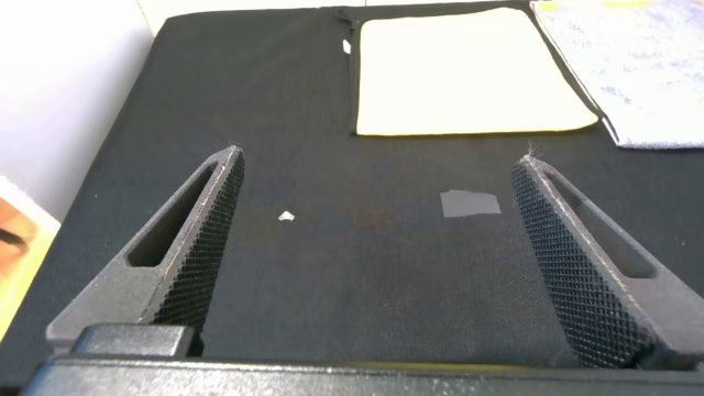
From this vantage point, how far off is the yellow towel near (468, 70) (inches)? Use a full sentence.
Looking through the camera, the yellow towel near (468, 70) is about 22.3 inches away.

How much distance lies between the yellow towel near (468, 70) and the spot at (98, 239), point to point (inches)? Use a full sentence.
The yellow towel near (468, 70) and the spot at (98, 239) are 22.2 inches apart.

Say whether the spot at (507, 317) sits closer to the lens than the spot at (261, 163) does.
yes

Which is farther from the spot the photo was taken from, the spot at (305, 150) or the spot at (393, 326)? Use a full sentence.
Between the spot at (305, 150) and the spot at (393, 326), the more distant from the lens is the spot at (305, 150).

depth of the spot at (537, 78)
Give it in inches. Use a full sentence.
Looking through the camera, the spot at (537, 78) is about 21.4 inches away.

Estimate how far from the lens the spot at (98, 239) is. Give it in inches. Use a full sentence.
Seen from the camera, the spot at (98, 239) lies at a depth of 15.7 inches.

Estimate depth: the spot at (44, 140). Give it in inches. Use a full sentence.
Seen from the camera, the spot at (44, 140) lies at a depth of 16.7 inches.

